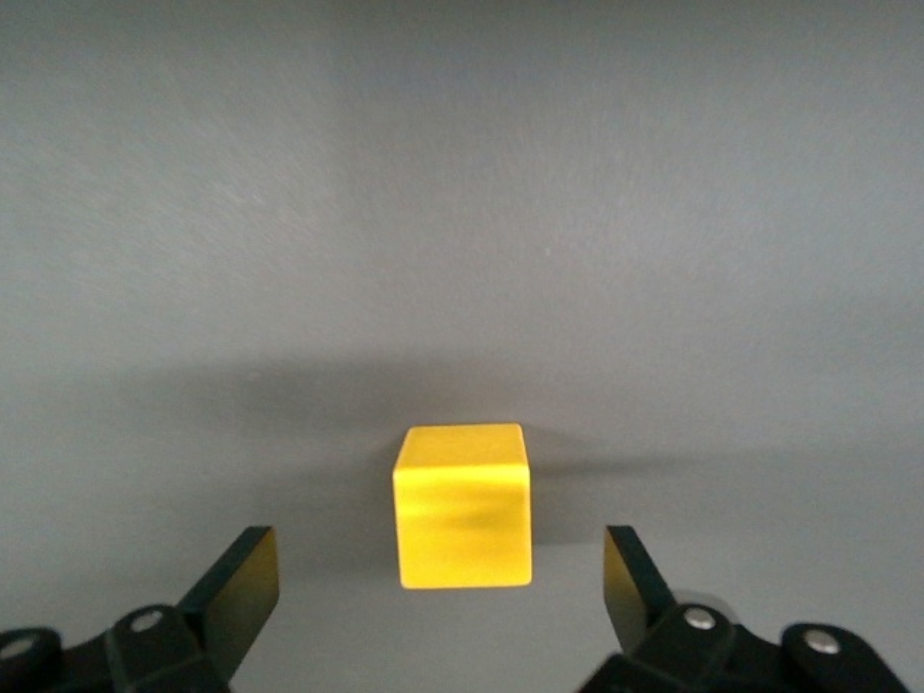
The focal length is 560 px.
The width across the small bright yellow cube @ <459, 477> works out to 5 cm.
